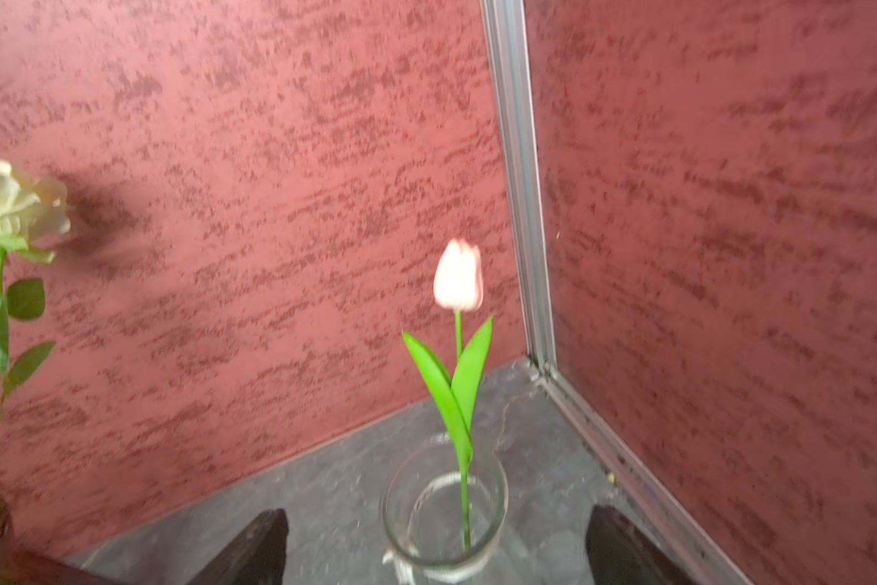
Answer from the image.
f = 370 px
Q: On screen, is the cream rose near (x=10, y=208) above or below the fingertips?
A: Above.
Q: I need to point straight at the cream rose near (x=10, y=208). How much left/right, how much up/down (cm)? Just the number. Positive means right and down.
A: -32.4, -3.4
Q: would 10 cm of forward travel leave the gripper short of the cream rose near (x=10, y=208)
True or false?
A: True.
